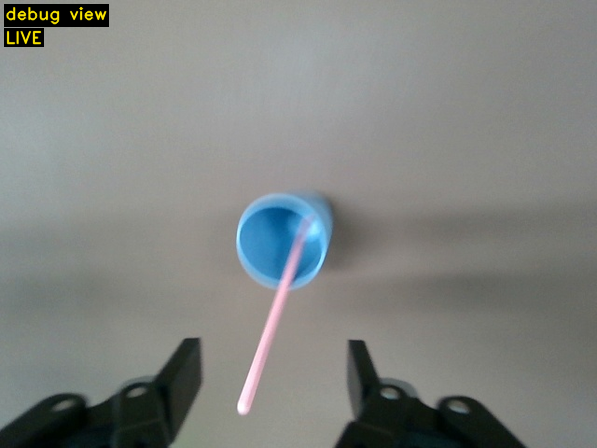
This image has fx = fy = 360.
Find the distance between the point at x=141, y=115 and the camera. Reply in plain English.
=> I'd say 422 millimeters.
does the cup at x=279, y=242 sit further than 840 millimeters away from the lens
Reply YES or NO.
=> NO
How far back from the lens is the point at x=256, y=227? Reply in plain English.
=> That's 350 millimeters.
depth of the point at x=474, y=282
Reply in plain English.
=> Estimated at 378 millimeters.
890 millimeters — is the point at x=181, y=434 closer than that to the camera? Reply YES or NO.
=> YES
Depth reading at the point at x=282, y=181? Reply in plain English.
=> Close to 401 millimeters.
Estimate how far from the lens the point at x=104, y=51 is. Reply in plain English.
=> It's about 415 millimeters away.
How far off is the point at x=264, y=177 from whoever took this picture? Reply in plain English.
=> Depth: 405 millimeters.
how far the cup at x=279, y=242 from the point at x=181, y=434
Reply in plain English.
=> Roughly 350 millimeters.
